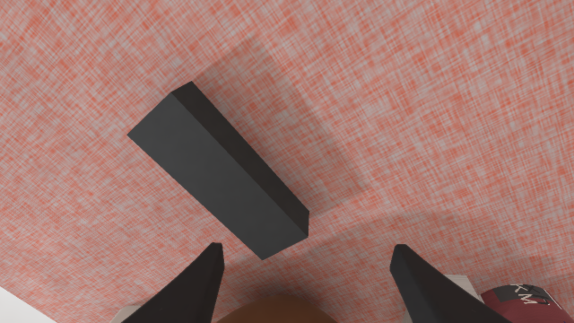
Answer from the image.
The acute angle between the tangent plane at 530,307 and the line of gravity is 2 degrees.
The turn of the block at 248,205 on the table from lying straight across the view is 51 degrees.
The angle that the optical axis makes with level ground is 61 degrees.
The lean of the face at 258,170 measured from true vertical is 0 degrees.
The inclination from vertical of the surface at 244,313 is 33 degrees.
